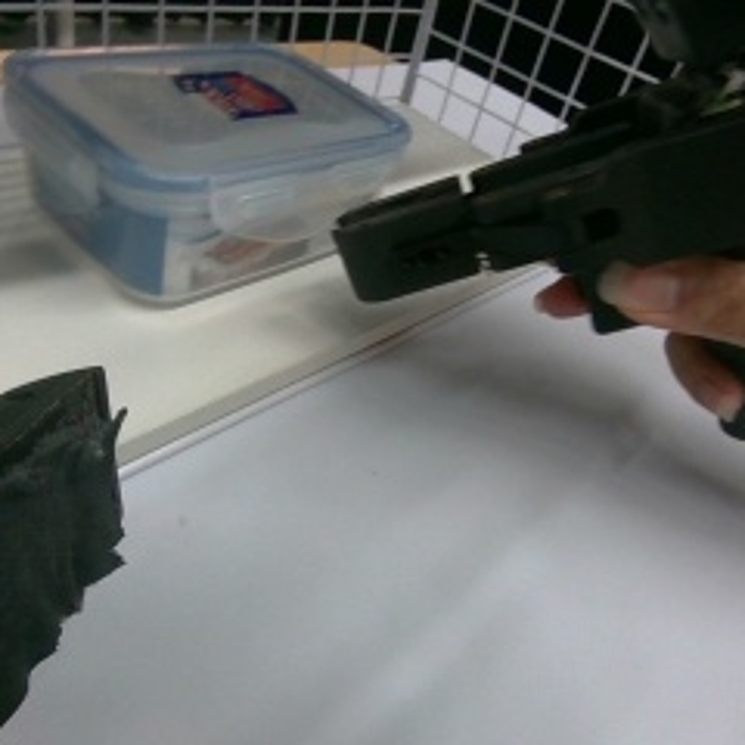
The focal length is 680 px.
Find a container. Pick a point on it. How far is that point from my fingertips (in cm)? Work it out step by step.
Where the fingertips would meet: pixel (445, 384), depth ~ 11.2 cm
Container: pixel (197, 159), depth ~ 19.8 cm
Ahead = object depth - fingertip depth = 19.8 - 11.2 = 8.6 cm
Right of the fingertips ~ -6.5 cm
Down from the fingertips ~ -6.5 cm
Distance = sqrt(ahead**2 + right**2 + down**2) = sqrt(8.6**2 + (-6.5)**2 + (-6.5)**2) = 12.6 cm
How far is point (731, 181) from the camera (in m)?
0.159
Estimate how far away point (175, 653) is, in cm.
15.6
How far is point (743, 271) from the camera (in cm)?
18.0
